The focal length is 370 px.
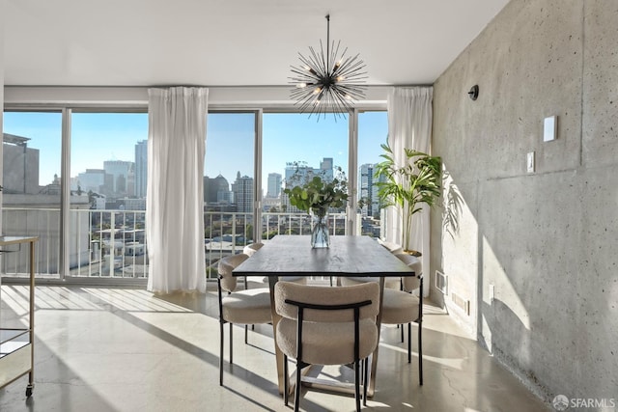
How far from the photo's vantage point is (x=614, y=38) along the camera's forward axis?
70.3 inches

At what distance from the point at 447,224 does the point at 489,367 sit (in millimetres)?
1709

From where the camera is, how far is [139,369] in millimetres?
2797

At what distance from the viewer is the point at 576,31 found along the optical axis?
2.06 m

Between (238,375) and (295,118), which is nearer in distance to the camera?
(238,375)

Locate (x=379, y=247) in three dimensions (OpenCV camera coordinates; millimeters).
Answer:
(584, 347, 3068)

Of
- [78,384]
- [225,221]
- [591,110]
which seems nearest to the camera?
[591,110]

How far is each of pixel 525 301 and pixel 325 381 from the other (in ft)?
4.91

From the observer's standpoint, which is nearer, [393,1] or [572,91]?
[572,91]

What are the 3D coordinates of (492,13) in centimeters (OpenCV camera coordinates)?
(152, -160, 304)

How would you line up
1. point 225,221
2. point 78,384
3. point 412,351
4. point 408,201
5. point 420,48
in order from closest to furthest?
point 78,384, point 412,351, point 420,48, point 408,201, point 225,221

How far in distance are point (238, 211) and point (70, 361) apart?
2.77 metres

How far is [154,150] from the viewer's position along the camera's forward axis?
4.97 metres

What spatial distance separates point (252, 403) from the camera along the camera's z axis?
7.57ft

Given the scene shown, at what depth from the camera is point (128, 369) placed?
2797 mm

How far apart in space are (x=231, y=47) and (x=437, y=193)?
2.83m

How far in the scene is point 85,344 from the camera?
10.6ft

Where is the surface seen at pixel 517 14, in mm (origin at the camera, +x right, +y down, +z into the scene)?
(1560, -1433, 2756)

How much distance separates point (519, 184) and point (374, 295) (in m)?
1.57

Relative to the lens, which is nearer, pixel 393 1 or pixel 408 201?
pixel 393 1

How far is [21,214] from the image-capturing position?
551cm

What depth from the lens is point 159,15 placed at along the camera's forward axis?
10.4 ft

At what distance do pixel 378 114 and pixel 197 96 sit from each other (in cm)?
249
